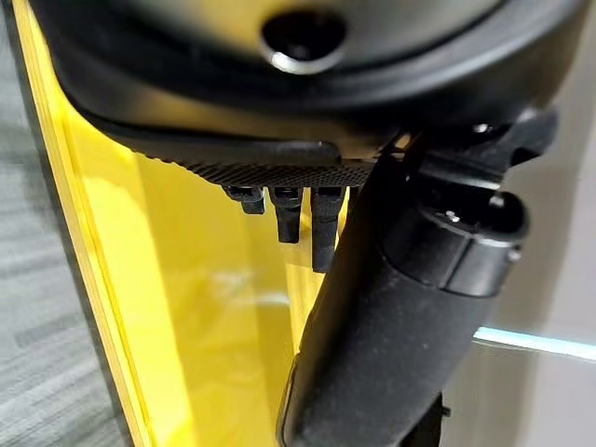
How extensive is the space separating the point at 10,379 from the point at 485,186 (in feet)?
2.509

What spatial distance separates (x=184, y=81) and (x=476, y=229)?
0.069 metres

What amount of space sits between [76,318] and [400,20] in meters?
0.749

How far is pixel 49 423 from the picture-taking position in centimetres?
54.1

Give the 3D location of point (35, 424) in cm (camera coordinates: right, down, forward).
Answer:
(-52.8, 35.9, 52.1)

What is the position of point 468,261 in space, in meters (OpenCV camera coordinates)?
(0.038, 0.006, 0.068)

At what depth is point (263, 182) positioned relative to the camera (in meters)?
0.106

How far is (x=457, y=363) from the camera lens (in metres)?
0.086

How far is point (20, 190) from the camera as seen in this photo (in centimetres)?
48.7

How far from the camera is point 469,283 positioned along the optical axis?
7.1 centimetres

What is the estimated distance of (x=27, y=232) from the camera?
19.55 inches

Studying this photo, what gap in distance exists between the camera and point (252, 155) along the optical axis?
71 mm

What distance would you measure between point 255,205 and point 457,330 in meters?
0.139

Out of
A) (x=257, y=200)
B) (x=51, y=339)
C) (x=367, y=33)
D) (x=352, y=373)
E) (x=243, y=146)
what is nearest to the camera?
(x=367, y=33)

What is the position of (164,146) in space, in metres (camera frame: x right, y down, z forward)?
(-0.035, -0.021, 0.067)

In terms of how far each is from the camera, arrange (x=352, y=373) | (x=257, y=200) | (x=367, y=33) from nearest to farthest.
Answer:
(x=367, y=33), (x=352, y=373), (x=257, y=200)

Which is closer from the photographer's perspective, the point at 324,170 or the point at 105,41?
the point at 105,41

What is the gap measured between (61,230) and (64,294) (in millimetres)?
126

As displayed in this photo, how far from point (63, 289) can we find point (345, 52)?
2.346ft

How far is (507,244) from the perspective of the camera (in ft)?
0.212

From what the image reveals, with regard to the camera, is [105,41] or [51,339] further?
[51,339]

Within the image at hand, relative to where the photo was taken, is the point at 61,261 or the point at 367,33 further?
the point at 61,261

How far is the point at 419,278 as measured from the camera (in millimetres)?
72
